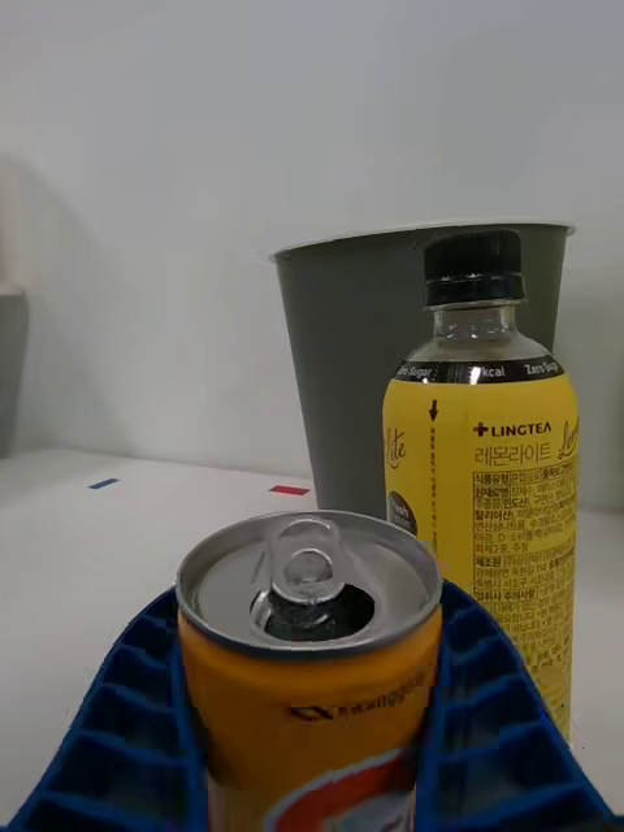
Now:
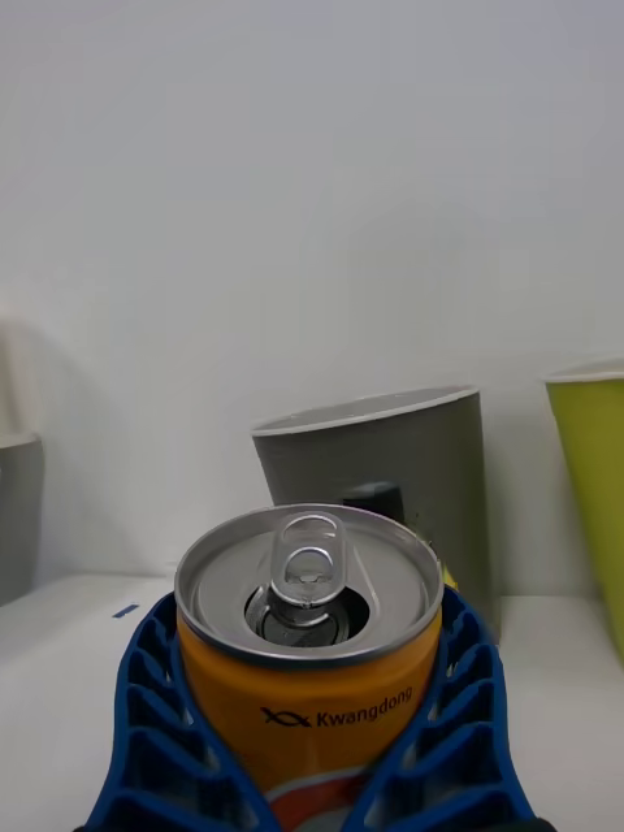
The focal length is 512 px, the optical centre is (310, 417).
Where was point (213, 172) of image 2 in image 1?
out of view
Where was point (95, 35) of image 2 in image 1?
out of view
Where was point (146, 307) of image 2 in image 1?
[157, 137]
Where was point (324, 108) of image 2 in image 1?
out of view
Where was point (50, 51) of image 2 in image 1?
out of view
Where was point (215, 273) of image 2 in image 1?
[244, 95]
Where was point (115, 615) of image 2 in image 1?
[91, 486]
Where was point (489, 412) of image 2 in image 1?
hidden
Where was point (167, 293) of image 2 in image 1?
[184, 119]
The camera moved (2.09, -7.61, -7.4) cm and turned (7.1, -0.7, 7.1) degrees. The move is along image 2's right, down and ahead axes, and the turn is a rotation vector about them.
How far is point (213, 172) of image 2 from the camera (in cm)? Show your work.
In image 1: out of view, so can't triangulate
Depth: about 60.3 cm
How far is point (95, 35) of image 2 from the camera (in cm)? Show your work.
In image 1: out of view, so can't triangulate
Depth: about 64.6 cm
